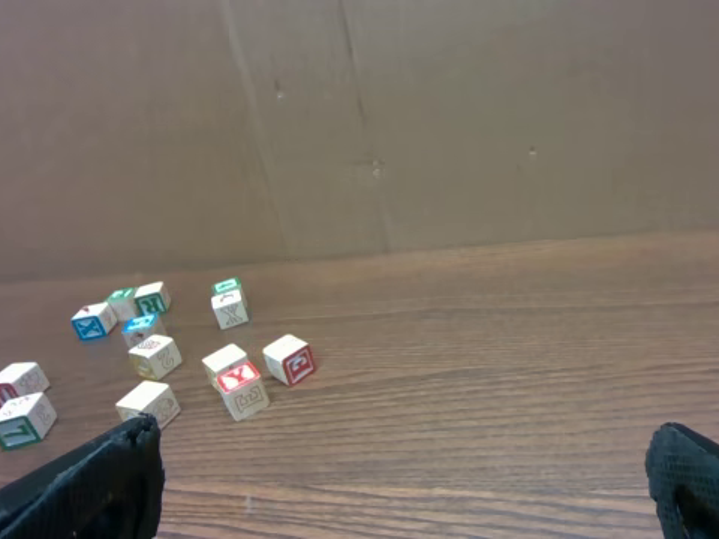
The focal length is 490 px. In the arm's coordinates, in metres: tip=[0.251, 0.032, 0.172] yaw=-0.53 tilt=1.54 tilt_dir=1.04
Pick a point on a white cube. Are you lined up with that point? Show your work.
White cube: pixel (149, 399)
Going straight down, the gripper lands: below the picture
Offset right in the picture: about -0.242 m
Offset up in the picture: about 0.228 m
Picture right, in the arm's axes = (cos(yaw), sin(yaw)) = (cos(-0.53), sin(-0.53)) = (0.863, -0.506)
Picture up, in the arm's axes = (-sin(yaw), cos(yaw)) = (0.506, 0.863)
Move = offset right * picture right + offset up * picture up = -0.242 * (0.863, -0.506) + 0.228 * (0.506, 0.863) = (-0.093, 0.319) m
Target = tip + move = (0.251, 0.032) + (-0.093, 0.319) = (0.158, 0.351) m
Distance to move = sqrt((-0.093)^2 + 0.319^2) = 0.332 m
Lined up (within 0.02 m)? 0.332 >= 0.02, so no
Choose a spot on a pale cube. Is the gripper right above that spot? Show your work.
Pale cube: pixel (289, 358)
Going straight down, the gripper lands: below the picture
Offset right in the picture: about -0.135 m
Offset up in the picture: about 0.265 m
Picture right, in the arm's axes = (cos(yaw), sin(yaw)) = (cos(-0.53), sin(-0.53)) = (0.863, -0.506)
Picture up, in the arm's axes = (-sin(yaw), cos(yaw)) = (0.506, 0.863)
Move = offset right * picture right + offset up * picture up = -0.135 * (0.863, -0.506) + 0.265 * (0.506, 0.863) = (0.018, 0.297) m
Target = tip + move = (0.251, 0.032) + (0.018, 0.297) = (0.269, 0.329) m
Distance to move = sqrt(0.018^2 + 0.297^2) = 0.298 m
Lined up (within 0.02 m)? 0.298 >= 0.02, so no
